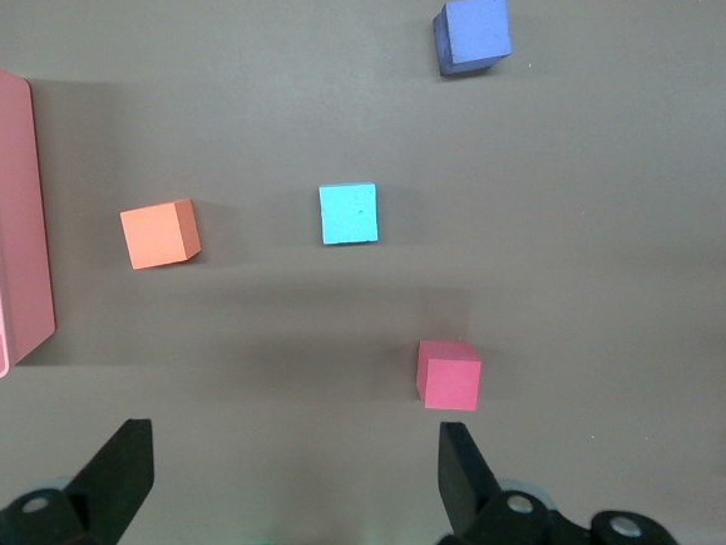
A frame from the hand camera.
side shift to align with the resting block located at (470, 26) - 15 centimetres to the right.
gripper-frame vertical shift to the resting block located at (470, 26) - 25 centimetres up.
remaining gripper advance to the resting block located at (470, 26) - 33 centimetres.
